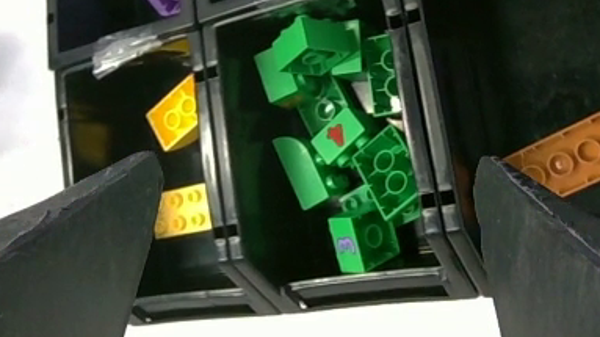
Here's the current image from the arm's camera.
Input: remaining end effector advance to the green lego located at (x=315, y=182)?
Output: about 11.0 centimeters
